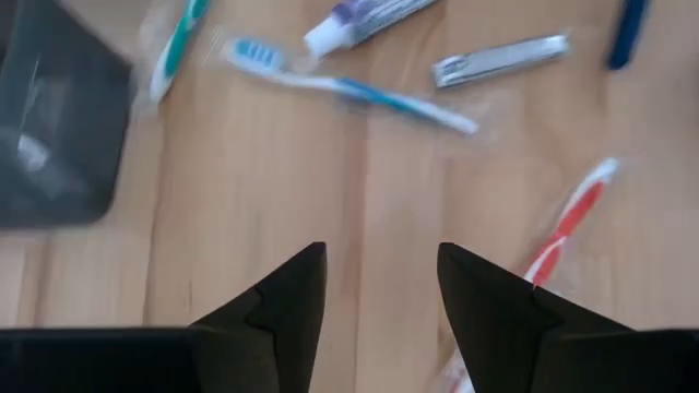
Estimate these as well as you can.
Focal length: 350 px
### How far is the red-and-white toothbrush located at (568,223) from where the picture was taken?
Approx. 194 mm.

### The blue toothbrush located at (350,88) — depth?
Approx. 212 mm.

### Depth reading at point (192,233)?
Approx. 224 mm.

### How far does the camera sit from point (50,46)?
Approx. 178 mm.

